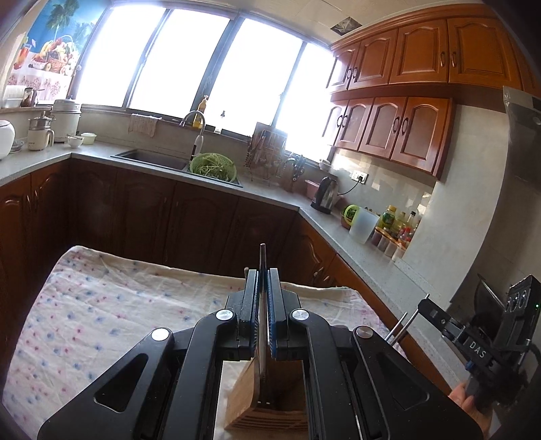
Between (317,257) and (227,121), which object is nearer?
(317,257)

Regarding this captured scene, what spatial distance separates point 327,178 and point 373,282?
2.696 ft

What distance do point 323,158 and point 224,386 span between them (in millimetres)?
2000

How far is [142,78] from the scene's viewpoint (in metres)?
1.27

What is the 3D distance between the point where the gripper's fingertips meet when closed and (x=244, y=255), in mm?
1165

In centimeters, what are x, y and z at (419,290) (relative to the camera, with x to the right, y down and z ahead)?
(66.5, 28.5, 64.8)

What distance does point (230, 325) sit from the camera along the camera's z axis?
0.250ft

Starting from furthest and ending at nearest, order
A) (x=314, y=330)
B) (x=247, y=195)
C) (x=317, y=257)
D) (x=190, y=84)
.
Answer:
1. (x=190, y=84)
2. (x=247, y=195)
3. (x=317, y=257)
4. (x=314, y=330)

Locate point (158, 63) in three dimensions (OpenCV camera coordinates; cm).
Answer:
(-88.5, -137.1, 125.6)

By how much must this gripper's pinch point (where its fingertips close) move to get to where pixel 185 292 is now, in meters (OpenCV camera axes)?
(-0.149, 0.105, 0.250)

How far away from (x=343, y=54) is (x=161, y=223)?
1915 millimetres

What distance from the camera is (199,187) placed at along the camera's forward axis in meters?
1.05

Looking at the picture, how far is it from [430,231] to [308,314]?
37.71 inches

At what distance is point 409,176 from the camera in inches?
41.86

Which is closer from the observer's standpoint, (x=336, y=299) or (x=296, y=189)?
(x=336, y=299)

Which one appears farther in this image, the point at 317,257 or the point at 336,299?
the point at 317,257

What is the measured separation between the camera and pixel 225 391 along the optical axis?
22.5cm

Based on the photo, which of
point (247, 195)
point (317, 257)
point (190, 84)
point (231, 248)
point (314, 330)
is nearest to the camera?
point (314, 330)

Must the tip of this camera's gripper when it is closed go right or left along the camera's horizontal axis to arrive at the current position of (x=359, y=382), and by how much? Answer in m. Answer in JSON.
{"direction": "right", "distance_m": 0.033}

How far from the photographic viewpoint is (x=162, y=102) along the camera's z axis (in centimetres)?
142.2

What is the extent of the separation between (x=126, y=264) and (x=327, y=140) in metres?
1.63

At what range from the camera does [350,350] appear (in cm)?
6.2

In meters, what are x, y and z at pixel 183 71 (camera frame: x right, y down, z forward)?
(-0.651, -1.281, 1.351)

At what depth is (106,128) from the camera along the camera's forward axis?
1201 millimetres

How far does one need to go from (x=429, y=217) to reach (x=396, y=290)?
399mm

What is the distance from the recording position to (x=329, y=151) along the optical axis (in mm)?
1899

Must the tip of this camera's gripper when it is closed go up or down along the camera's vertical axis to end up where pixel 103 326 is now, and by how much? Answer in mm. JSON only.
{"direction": "down", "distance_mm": 132}
